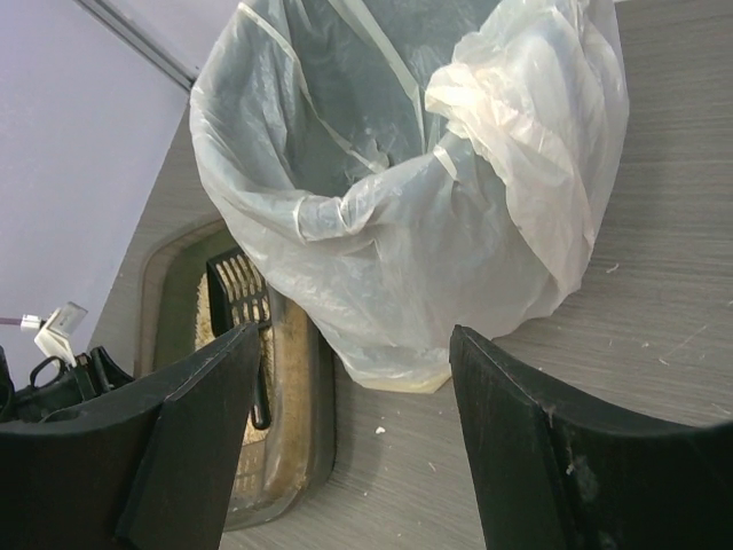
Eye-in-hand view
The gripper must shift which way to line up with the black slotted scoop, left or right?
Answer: Left.
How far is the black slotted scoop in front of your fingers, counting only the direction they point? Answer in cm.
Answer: ~26.8 cm.
